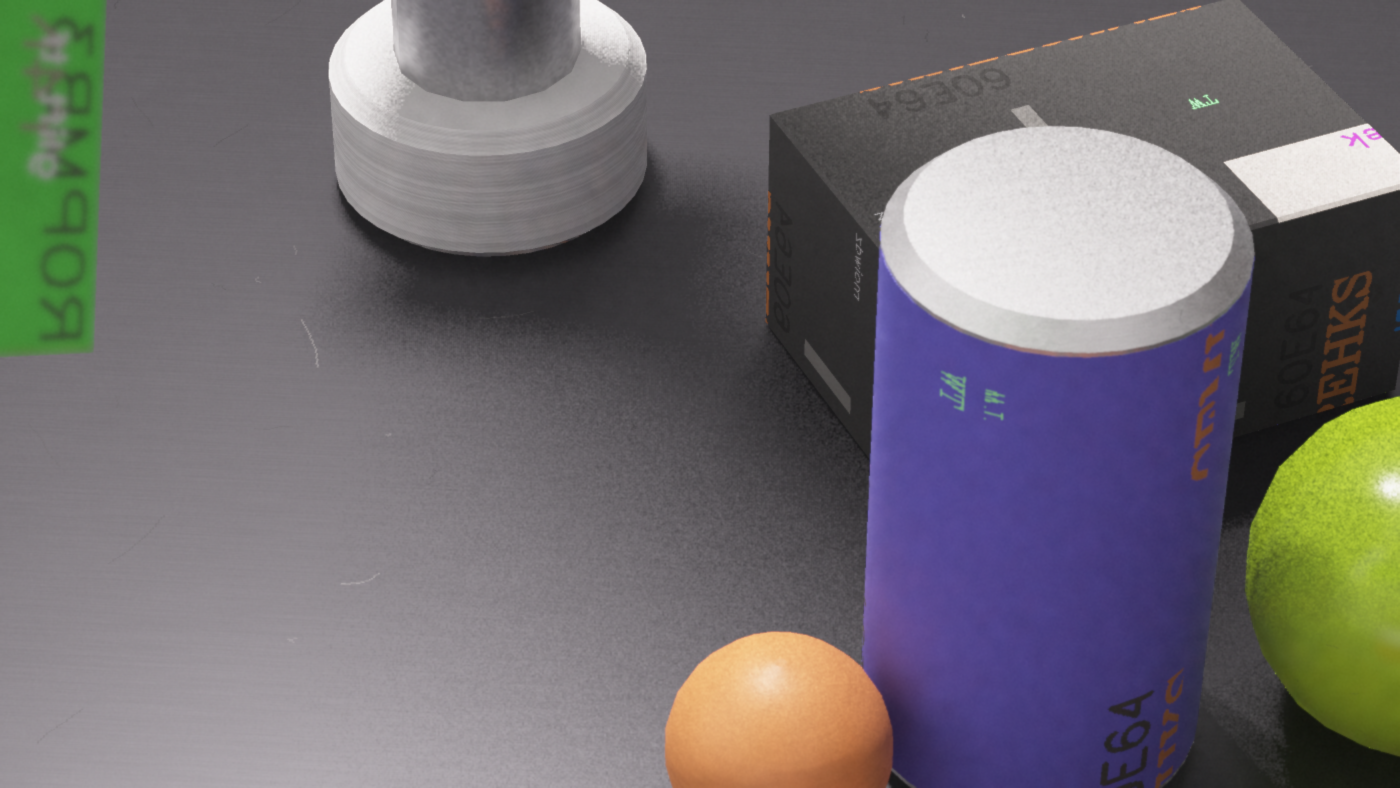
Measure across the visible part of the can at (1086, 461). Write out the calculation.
True size: about 6.4 cm
Opposite edges: (871, 452), (1228, 467)
Size in the image = sqrt((1228 - 871)^2 + (467 - 452)^2) = 357 px
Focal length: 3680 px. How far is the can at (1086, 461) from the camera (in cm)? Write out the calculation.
Distance from the camera = focal length * true size / size in the image = 3680 * 6.4 / 357 = 66.0 cm
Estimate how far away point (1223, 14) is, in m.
0.820
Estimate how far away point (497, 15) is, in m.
0.818
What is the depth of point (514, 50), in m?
0.825
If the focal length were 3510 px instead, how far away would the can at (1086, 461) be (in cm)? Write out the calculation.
Distance from the camera = focal length * true size / size in the image = 3510 * 6.4 / 357 = 62.9 cm
